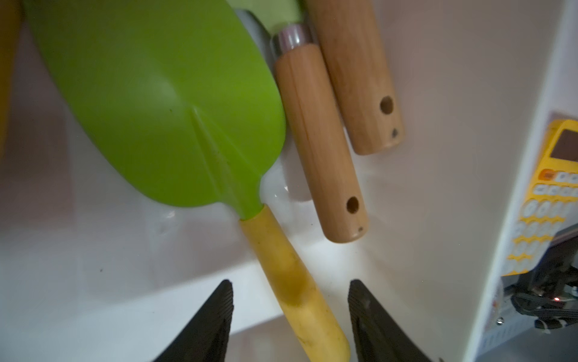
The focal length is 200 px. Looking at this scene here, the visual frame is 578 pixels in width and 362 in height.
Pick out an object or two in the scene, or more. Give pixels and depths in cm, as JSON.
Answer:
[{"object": "green shovel", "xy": [163, 103], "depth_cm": 8.0}]

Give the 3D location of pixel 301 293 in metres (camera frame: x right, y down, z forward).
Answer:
(0.006, 0.055, 0.103)

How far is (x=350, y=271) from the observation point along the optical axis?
0.13 meters

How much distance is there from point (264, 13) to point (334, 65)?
3.5 cm

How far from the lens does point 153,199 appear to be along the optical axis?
0.308 ft

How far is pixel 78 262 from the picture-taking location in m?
0.09

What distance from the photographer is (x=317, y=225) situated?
12.5cm

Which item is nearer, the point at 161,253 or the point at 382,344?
the point at 382,344

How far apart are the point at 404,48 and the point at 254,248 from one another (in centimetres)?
10.5

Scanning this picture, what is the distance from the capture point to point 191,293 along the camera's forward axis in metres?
0.11

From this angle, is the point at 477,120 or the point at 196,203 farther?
the point at 196,203

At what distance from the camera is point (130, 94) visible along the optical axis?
76mm

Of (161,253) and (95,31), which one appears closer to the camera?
(95,31)

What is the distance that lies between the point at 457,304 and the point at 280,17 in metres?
0.13

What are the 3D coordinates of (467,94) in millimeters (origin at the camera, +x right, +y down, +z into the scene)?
(58, -25, 66)

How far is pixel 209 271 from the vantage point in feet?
0.37

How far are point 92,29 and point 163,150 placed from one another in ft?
0.14

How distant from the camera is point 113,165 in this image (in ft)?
0.26
